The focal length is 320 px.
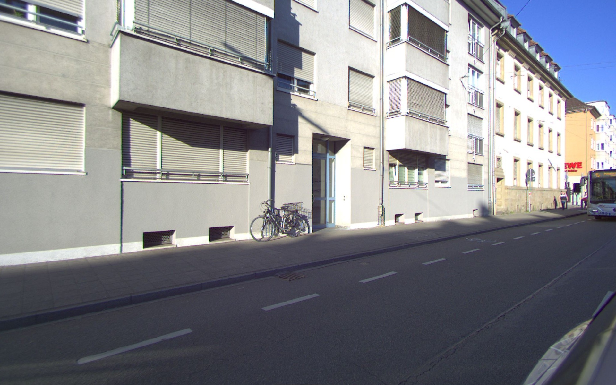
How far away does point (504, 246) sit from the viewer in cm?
876

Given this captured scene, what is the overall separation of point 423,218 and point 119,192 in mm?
12425

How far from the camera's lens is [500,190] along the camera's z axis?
2196 centimetres

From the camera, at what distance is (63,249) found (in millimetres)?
6175

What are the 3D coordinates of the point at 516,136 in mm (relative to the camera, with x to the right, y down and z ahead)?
(15313, -3654, 22902)

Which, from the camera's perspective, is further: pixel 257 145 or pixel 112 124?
pixel 257 145

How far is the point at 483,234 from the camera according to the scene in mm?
11182

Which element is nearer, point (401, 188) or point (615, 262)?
point (615, 262)

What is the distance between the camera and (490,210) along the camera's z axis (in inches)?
768

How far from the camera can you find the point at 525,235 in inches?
438

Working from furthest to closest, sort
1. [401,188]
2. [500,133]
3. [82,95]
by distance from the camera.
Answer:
[500,133] > [401,188] > [82,95]

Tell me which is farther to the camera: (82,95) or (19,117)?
(82,95)

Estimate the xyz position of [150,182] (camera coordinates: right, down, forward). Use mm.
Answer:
(-3470, -149, 7205)

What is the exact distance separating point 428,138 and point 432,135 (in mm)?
351

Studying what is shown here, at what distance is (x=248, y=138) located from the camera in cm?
887

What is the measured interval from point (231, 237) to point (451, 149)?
41.7 feet

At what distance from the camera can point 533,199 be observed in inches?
991

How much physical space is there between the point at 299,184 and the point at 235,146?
234 cm

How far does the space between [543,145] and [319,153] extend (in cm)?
2576

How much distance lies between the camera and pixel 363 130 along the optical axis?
470 inches

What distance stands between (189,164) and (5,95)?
137 inches

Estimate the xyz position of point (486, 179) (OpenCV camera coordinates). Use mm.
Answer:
(11040, -520, 19240)

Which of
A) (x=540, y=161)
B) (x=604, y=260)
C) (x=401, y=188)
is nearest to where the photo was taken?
(x=604, y=260)
